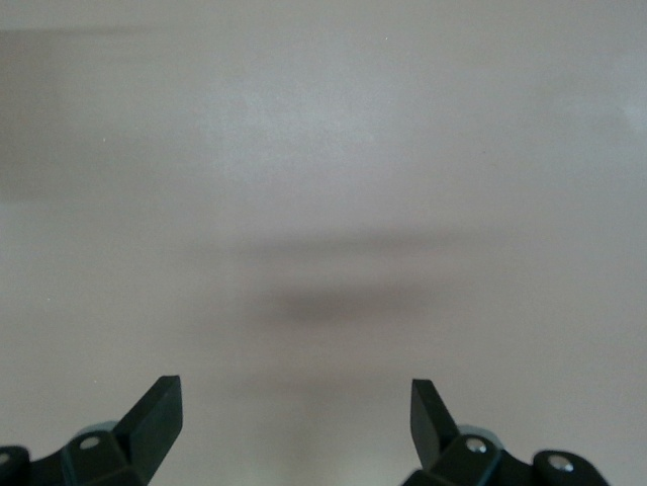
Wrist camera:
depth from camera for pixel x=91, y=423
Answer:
59.6 cm
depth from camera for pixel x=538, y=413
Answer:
59.9 cm
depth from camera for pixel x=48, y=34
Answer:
50.3 cm
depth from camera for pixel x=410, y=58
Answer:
51.1 cm
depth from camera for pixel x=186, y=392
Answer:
58.9 cm
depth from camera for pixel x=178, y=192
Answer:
53.8 cm
